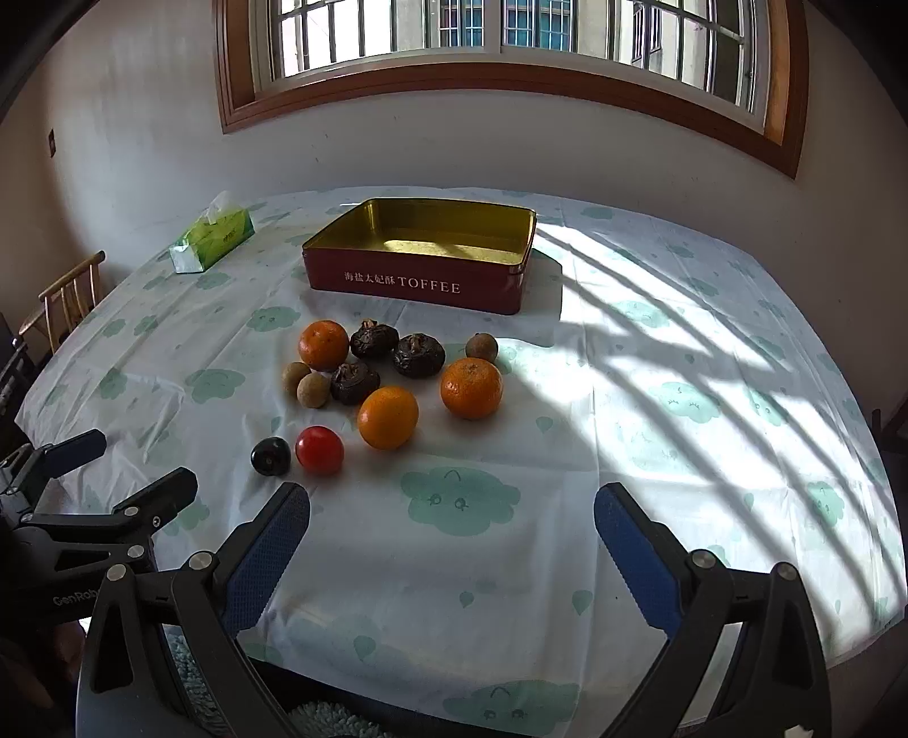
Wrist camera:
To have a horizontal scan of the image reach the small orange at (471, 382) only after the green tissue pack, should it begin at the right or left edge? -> Left.
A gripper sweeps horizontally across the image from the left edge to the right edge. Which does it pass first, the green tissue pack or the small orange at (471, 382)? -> The green tissue pack.
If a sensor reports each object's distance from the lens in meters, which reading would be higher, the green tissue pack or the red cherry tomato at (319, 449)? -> The green tissue pack.
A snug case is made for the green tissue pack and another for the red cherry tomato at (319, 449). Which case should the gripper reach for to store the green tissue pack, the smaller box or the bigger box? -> The bigger box.
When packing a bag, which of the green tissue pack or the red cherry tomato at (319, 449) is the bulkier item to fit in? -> The green tissue pack.
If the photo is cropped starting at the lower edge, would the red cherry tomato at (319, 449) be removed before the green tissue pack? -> Yes.
